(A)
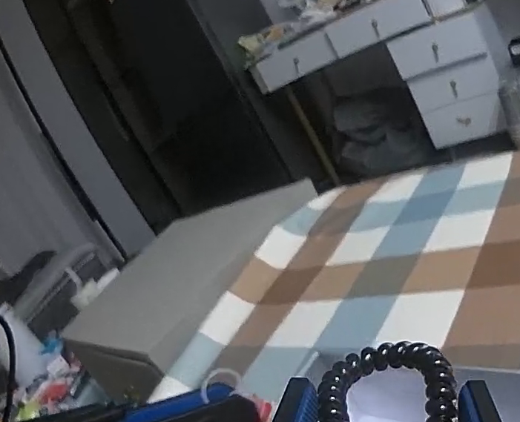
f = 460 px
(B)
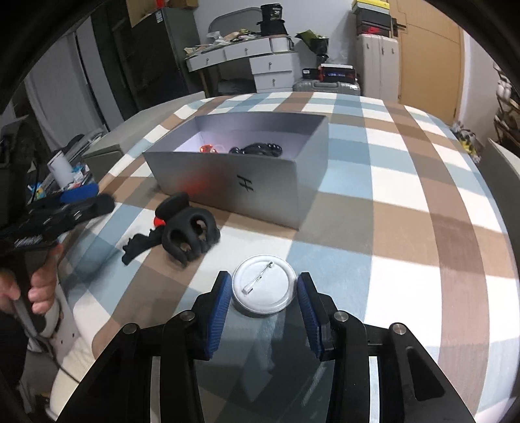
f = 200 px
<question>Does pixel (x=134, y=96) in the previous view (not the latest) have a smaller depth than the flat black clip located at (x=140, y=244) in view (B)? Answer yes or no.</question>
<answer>No.</answer>
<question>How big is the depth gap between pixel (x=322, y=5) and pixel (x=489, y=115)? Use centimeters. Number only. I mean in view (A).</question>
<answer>25</answer>
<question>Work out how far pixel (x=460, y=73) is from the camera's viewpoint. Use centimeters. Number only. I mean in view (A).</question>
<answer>146</answer>
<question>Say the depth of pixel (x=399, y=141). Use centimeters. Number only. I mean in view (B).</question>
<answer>24</answer>
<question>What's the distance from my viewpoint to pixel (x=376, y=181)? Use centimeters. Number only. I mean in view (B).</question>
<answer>19</answer>
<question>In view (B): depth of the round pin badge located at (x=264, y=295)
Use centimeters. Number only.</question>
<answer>12</answer>
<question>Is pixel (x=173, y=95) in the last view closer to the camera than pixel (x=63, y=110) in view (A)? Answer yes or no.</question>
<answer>Yes.</answer>
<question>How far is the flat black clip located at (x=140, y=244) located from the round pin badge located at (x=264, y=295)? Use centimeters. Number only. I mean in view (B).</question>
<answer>13</answer>
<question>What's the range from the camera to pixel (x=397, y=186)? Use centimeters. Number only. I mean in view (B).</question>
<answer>18</answer>
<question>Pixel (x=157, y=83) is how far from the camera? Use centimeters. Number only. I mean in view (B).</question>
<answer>149</answer>
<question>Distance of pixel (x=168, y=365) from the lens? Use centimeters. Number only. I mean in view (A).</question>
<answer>48</answer>
